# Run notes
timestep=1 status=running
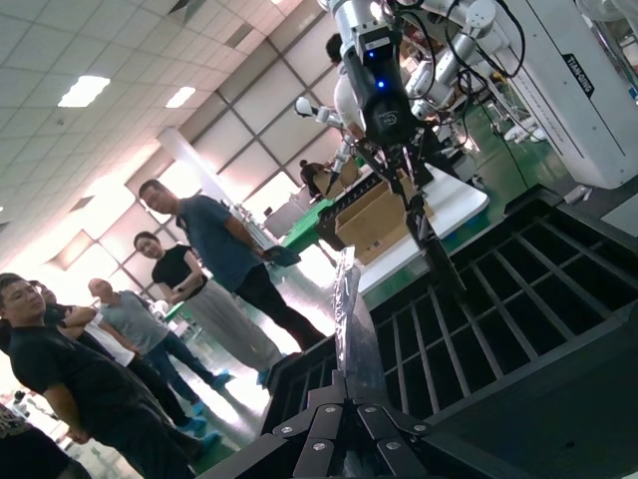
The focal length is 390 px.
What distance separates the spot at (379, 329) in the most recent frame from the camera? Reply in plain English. About 0.68 m from the camera.
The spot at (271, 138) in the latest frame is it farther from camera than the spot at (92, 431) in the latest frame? Yep.
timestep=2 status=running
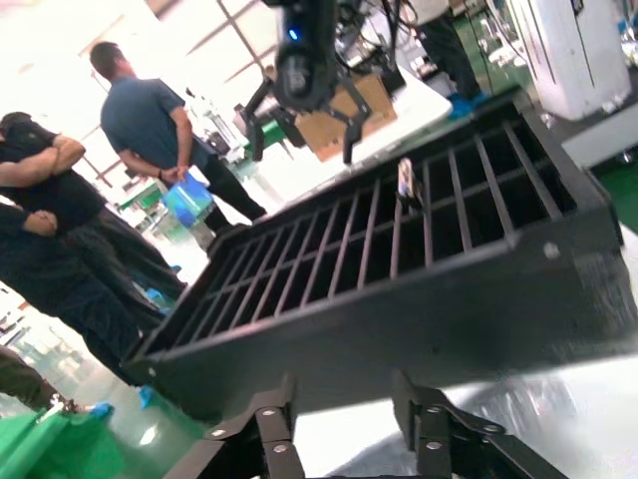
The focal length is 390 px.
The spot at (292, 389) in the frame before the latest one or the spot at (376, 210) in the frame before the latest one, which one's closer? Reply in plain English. The spot at (292, 389) in the frame before the latest one, I think.
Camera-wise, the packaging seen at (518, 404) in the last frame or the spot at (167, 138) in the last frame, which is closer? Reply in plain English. Closer: the packaging seen at (518, 404) in the last frame
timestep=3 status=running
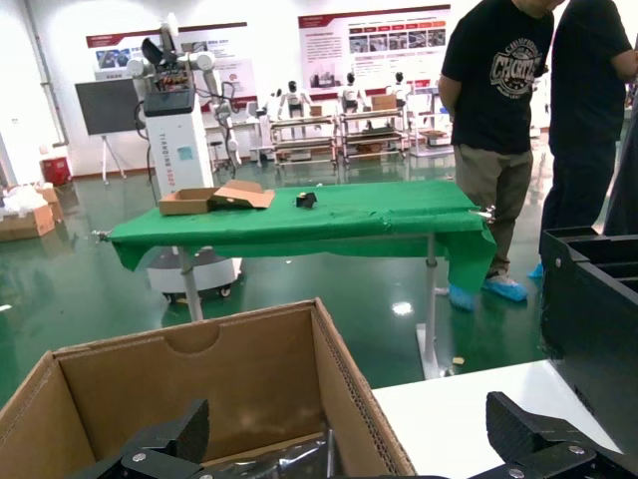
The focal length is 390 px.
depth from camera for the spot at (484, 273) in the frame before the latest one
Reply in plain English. I'd say 0.32 m.
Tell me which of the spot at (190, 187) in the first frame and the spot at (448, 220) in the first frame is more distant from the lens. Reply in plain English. It's the spot at (190, 187) in the first frame.
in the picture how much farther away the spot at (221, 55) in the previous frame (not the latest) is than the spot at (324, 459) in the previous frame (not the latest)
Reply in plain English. 5.83 m.
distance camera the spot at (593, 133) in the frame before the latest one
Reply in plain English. Maybe 1.39 m.
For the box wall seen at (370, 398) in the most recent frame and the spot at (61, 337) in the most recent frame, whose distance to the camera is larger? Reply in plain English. The more distant is the spot at (61, 337) in the most recent frame.
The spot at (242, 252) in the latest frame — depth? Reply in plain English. About 1.32 m from the camera.
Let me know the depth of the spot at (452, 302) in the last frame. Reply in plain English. Estimated at 2.00 m.
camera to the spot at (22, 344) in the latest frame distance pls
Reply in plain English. 2.05 m.
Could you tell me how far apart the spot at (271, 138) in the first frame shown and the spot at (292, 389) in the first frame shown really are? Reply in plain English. 6.33 m
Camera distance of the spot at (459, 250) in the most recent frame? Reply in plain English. It's about 1.12 m away.
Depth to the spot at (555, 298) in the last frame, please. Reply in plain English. Maybe 0.46 m.
